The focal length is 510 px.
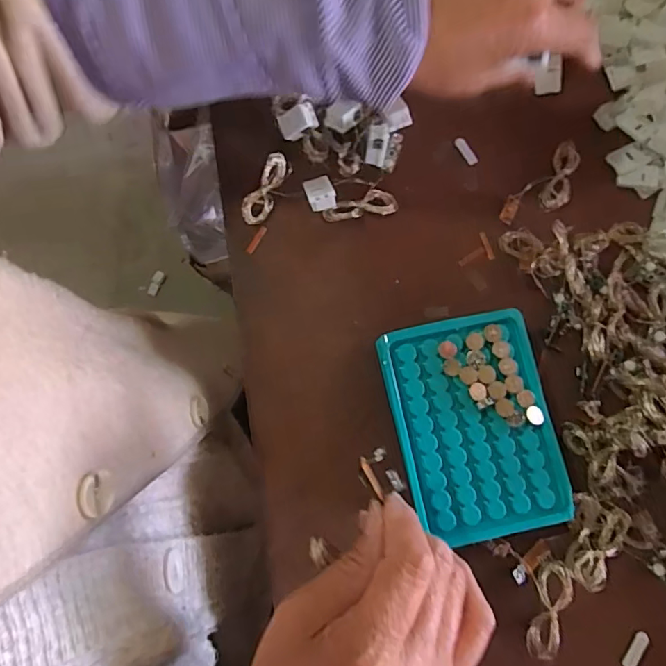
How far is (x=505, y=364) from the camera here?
324 millimetres

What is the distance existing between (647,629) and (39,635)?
34.8 centimetres

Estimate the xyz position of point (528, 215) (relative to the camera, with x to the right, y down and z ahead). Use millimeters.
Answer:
(147, -89, 372)

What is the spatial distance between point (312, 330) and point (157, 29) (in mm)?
210

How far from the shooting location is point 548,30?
10.38 inches

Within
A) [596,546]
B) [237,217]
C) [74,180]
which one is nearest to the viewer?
[596,546]

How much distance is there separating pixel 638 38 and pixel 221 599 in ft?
1.673

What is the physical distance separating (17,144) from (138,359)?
0.496ft

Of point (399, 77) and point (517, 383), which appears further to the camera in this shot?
point (517, 383)

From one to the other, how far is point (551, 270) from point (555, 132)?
0.125 metres

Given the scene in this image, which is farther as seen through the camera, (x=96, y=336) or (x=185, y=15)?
(x=96, y=336)

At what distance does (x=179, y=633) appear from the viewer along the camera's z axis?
1.001 ft

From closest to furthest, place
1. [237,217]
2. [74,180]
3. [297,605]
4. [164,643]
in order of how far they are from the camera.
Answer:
[297,605], [164,643], [237,217], [74,180]

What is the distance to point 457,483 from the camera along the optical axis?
321 mm

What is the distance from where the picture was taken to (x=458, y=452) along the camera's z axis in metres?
0.323

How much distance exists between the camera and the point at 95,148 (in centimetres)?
115.2

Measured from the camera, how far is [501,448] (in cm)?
32.3

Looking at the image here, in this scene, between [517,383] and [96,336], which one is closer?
[96,336]

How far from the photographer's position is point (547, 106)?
0.389 meters

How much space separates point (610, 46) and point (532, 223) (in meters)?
0.152

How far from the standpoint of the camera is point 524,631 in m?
0.331

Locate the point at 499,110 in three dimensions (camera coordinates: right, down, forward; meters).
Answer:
(0.133, -0.178, 0.387)

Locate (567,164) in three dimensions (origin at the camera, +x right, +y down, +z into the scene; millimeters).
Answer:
(179, -129, 373)
